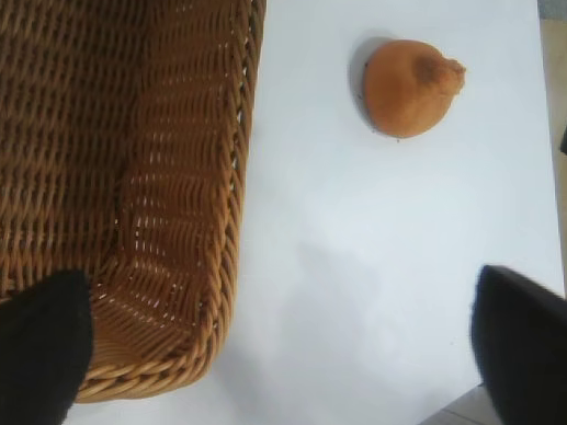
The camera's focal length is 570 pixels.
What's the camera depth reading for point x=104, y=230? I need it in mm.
about 314 millimeters
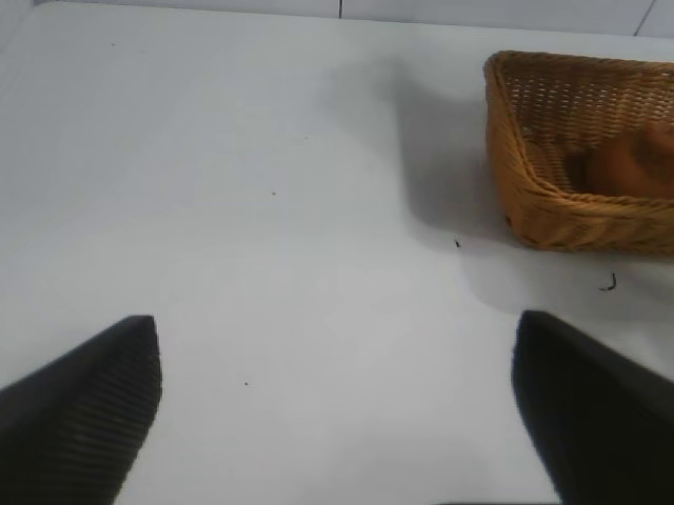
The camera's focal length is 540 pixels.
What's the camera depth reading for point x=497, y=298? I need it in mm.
about 441 millimeters
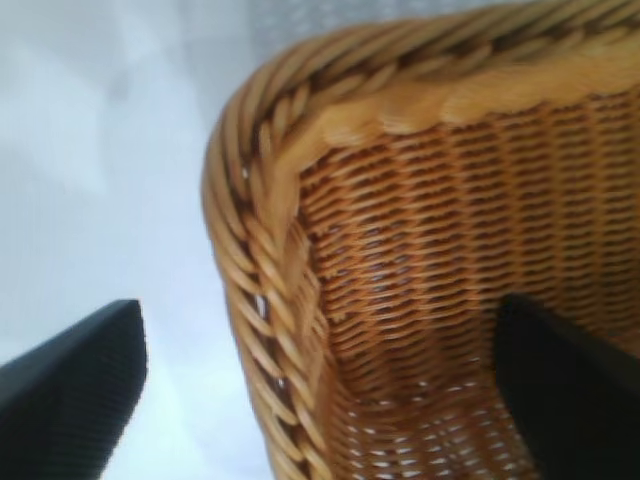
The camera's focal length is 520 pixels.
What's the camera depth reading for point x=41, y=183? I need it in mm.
about 192 millimeters
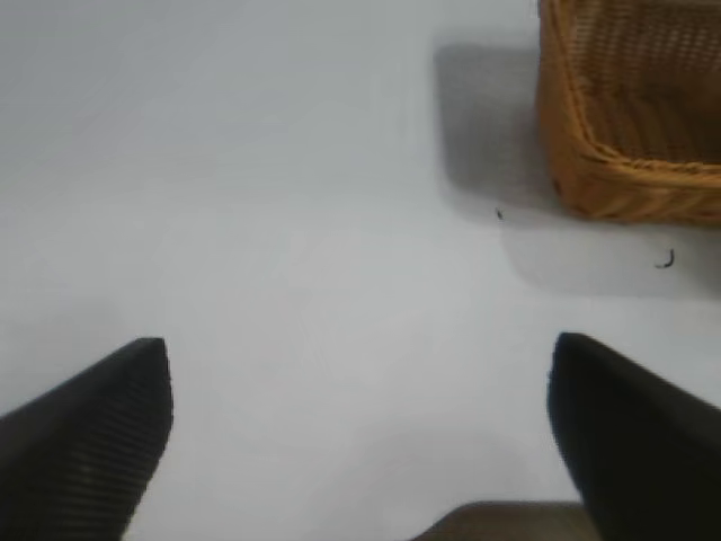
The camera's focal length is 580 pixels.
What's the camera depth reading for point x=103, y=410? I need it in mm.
about 94 millimeters
